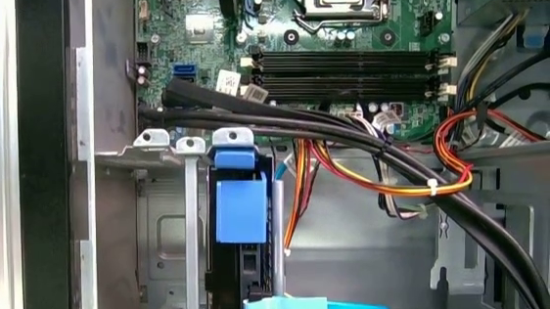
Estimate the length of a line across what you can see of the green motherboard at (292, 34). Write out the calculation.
True span ≈ 24.4 cm
Edge pixels: (137, 34), (449, 34)
Apparent span = 449 - 137 = 312 px
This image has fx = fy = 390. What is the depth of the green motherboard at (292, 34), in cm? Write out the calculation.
Depth = focal length × true span / apparent span = 390 × 24.4 / 312 = 30.5 cm
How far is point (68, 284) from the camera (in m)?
0.15
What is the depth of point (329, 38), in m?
0.30
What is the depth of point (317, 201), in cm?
32.2
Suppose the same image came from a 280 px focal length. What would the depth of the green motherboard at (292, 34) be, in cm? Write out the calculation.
Depth = focal length × true span / apparent span = 280 × 24.4 / 312 = 21.9 cm
